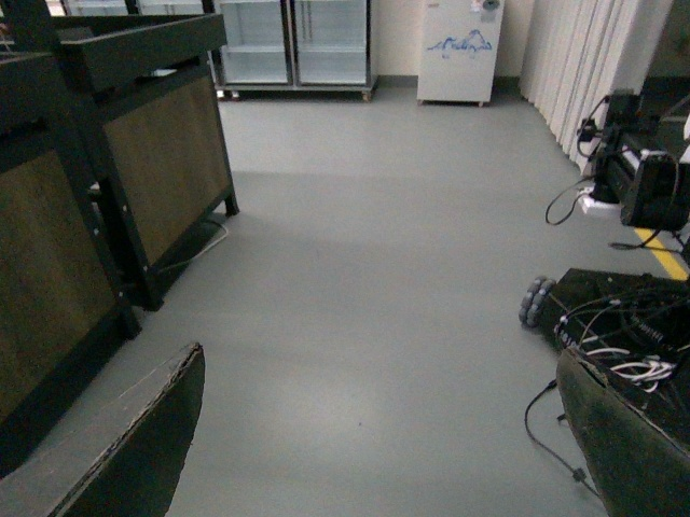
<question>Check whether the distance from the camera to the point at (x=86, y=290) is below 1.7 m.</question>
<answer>Yes</answer>
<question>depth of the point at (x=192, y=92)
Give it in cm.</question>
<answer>Around 146.5 cm</answer>
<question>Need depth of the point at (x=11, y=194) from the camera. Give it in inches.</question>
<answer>Around 33.6 in</answer>
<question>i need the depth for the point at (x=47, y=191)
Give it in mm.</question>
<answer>Around 934 mm</answer>
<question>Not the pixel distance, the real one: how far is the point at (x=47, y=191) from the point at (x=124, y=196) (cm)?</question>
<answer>Around 22.7 cm</answer>
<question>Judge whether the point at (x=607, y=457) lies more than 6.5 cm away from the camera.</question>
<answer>Yes</answer>
